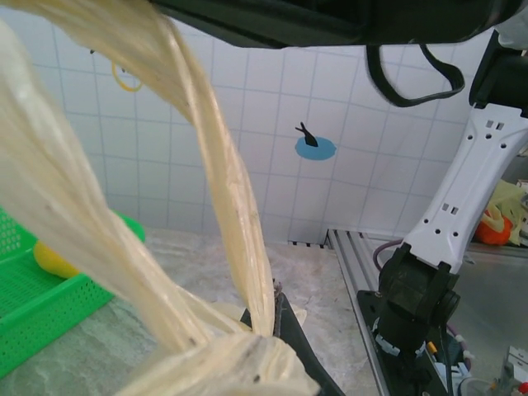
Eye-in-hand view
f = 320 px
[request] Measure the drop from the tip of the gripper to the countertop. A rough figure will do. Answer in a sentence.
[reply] The drop is 29 centimeters.
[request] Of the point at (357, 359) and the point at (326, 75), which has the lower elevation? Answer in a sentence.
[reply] It's the point at (357, 359).
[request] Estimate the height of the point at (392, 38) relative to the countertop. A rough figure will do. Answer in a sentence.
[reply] Its height is 36 centimeters.
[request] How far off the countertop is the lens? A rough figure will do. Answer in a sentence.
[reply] It's 36 centimeters up.
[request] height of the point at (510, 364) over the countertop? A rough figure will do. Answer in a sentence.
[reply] Its height is 9 centimeters.
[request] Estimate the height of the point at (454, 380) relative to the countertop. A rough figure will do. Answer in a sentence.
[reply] Its height is 0 centimeters.
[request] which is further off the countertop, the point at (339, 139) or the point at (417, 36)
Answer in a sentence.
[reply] The point at (417, 36) is higher.
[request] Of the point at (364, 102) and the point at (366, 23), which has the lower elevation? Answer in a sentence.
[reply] It's the point at (364, 102).
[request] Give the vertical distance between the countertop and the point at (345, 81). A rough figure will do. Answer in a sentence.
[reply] Its height is 32 centimeters.
